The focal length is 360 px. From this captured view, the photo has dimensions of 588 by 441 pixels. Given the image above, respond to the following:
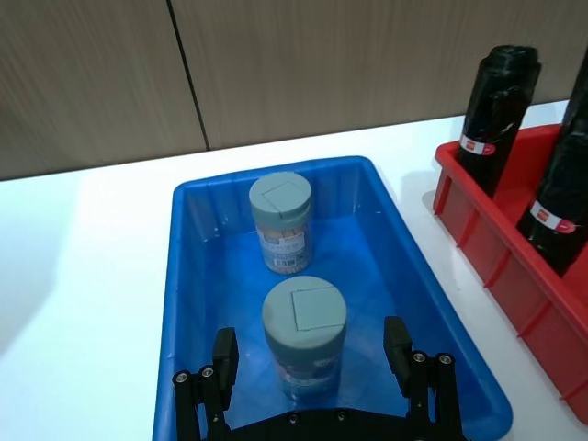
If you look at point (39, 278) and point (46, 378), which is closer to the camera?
point (46, 378)

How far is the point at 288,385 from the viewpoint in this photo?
225 mm

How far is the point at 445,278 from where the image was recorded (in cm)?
31.2

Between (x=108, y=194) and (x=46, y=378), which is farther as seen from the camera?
(x=108, y=194)

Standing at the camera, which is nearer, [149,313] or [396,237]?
[396,237]

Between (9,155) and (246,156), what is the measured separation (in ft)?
0.889

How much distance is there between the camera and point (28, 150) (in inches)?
16.27

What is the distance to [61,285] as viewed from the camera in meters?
0.319

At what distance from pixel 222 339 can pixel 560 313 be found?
20.9cm

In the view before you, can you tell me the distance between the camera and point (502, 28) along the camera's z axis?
1.420 feet

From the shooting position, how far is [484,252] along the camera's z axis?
0.972 ft

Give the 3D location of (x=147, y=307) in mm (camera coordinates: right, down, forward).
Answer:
(-124, 77, 302)

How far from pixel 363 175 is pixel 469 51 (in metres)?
0.261

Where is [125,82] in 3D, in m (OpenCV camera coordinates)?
(-0.183, -0.143, 0.386)

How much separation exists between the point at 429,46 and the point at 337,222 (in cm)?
25.3

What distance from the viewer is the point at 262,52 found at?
0.396 m

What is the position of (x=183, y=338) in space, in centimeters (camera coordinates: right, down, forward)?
(-6.6, 7.3, 21.4)

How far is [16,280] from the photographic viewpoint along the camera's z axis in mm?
324

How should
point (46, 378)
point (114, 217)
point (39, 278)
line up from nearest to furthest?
point (46, 378)
point (39, 278)
point (114, 217)

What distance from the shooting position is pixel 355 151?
0.456 metres

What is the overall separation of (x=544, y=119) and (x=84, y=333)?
1.938 feet

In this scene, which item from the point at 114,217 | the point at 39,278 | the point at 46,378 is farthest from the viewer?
the point at 114,217

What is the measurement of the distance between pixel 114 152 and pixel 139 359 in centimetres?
27.1
